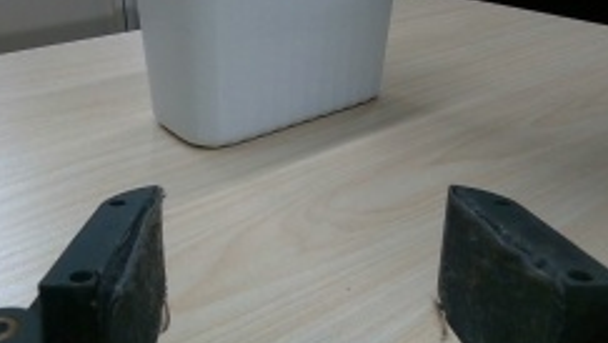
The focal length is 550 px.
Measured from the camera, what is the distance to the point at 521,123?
1.100 ft

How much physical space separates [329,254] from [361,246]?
0.046 feet

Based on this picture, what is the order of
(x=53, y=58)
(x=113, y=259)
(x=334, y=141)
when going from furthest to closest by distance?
(x=53, y=58) > (x=334, y=141) > (x=113, y=259)

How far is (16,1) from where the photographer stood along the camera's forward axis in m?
1.438

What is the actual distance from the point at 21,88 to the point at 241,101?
0.181 meters

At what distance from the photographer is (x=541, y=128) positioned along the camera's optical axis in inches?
12.96

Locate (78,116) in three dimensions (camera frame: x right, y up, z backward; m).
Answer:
(-0.138, 0.034, -0.325)

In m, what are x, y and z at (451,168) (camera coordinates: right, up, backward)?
(0.074, 0.001, -0.282)

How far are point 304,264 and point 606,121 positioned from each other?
0.769 feet

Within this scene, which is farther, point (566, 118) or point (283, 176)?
point (566, 118)

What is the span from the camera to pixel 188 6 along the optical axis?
0.823ft

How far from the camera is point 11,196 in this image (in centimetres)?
24.2

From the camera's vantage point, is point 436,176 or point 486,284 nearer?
point 486,284

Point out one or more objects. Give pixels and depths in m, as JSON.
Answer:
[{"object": "holder", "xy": [268, 18], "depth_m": 0.271}]

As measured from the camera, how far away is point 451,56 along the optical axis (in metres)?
0.451

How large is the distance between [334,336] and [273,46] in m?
0.159

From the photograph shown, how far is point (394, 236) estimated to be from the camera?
229 millimetres

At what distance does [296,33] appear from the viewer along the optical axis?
0.941 feet
